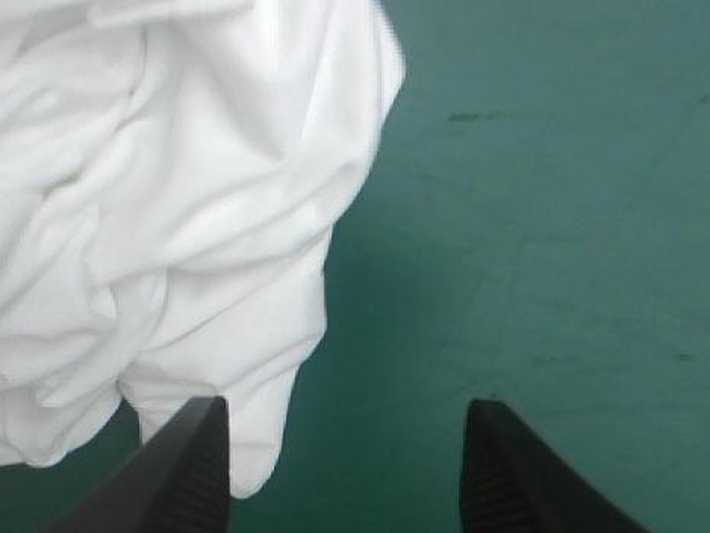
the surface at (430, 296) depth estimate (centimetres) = 25.0
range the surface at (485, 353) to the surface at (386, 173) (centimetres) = 6.9
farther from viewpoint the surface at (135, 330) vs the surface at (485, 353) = surface at (485, 353)
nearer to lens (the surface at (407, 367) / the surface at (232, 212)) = surface at (232, 212)
